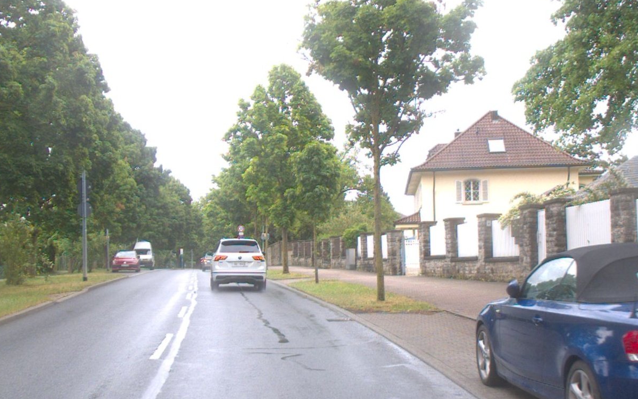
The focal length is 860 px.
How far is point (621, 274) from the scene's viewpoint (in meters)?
6.37

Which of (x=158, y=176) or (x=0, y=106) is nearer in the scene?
(x=0, y=106)

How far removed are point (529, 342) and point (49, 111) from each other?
22036mm

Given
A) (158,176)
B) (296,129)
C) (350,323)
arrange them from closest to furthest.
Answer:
(350,323)
(296,129)
(158,176)

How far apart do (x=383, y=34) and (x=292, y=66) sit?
21.8m

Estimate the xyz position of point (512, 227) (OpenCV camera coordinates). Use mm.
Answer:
(5523, 772, 24686)

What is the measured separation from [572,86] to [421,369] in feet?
49.4

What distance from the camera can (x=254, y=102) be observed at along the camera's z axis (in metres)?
40.3

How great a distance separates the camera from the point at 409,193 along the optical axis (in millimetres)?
75920

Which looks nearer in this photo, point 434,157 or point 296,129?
point 296,129

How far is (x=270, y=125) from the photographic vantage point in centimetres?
3929

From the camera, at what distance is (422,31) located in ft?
59.5

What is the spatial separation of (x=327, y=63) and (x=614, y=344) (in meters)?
14.4

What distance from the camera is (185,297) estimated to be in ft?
75.3

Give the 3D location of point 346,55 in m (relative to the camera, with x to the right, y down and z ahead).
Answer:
(0.58, -2.91, 18.44)

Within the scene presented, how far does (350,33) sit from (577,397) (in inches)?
564

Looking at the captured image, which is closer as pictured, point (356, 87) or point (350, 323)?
point (350, 323)

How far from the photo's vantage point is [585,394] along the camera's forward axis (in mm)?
6454

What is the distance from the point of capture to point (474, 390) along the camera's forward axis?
8754mm

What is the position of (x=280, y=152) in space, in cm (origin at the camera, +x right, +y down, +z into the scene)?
(-170, -201, 3829)

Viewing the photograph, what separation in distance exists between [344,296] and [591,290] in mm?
15980

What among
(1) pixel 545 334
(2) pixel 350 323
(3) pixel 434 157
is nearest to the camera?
(1) pixel 545 334

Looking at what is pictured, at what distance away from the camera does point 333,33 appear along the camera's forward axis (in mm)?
19562
